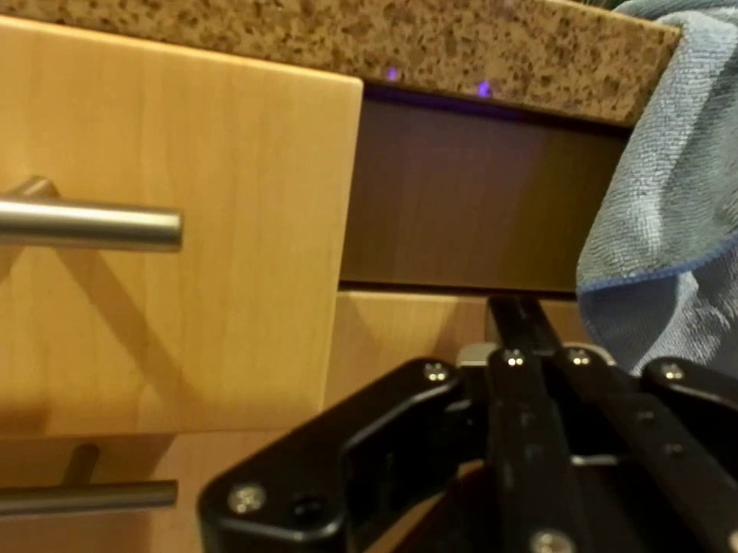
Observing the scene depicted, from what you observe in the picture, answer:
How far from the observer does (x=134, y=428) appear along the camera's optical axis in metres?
0.191

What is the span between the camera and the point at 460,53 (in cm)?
20.1

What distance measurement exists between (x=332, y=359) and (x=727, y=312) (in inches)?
7.87

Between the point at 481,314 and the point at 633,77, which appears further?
the point at 481,314

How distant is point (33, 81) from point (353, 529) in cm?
14.0

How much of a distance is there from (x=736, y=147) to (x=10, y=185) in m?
0.242

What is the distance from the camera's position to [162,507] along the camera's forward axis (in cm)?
23.5

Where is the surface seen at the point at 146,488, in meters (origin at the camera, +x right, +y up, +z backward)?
(-0.088, -0.085, -0.233)

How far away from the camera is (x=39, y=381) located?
0.179 meters

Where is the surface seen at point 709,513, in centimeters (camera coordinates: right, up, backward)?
(4.4, -3.1, -7.0)

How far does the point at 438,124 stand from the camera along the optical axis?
0.239m

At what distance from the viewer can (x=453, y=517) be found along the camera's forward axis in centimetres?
8.3

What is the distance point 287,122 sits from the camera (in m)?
0.172

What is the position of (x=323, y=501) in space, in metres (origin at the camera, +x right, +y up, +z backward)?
(-0.007, -0.035, -0.087)

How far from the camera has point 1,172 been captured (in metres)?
0.160

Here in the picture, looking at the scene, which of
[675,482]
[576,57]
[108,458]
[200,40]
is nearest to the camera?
[675,482]

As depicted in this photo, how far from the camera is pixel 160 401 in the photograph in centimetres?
19.0

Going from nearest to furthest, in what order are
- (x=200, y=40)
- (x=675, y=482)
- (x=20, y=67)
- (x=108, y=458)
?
(x=675, y=482), (x=20, y=67), (x=200, y=40), (x=108, y=458)

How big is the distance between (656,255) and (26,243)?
0.208 m

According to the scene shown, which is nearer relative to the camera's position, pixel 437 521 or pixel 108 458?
pixel 437 521

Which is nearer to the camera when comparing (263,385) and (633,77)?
(263,385)

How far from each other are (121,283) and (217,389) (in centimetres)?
4.7

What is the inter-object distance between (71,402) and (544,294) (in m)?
0.213
